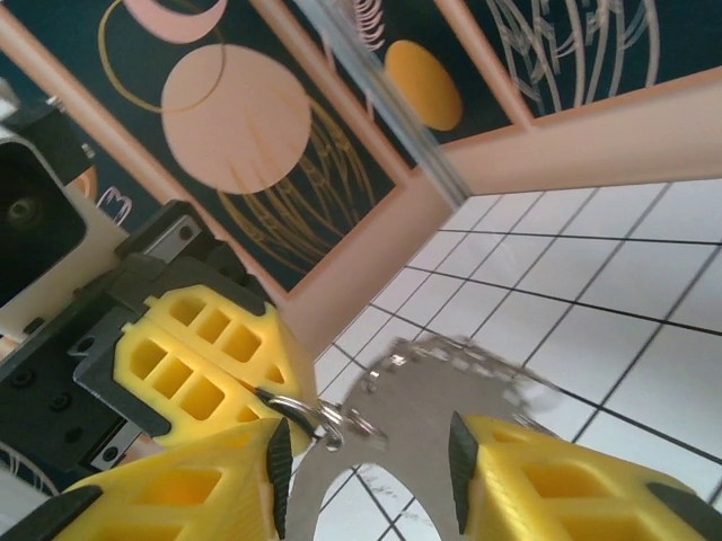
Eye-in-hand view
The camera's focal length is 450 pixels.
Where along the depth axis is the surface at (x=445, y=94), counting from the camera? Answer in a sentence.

The surface at (x=445, y=94) lies at roughly 754 millimeters from the camera.

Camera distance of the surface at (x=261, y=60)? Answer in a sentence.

The surface at (x=261, y=60) sits 779 millimeters from the camera.

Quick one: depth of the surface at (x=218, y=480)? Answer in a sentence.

Seen from the camera, the surface at (x=218, y=480) lies at a depth of 69 millimeters.

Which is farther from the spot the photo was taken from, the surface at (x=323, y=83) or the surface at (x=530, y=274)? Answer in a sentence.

Of the surface at (x=323, y=83) and the surface at (x=530, y=274), the more remote from the camera is the surface at (x=323, y=83).

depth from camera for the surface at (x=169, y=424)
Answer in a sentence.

The surface at (x=169, y=424) sits 120 millimeters from the camera.

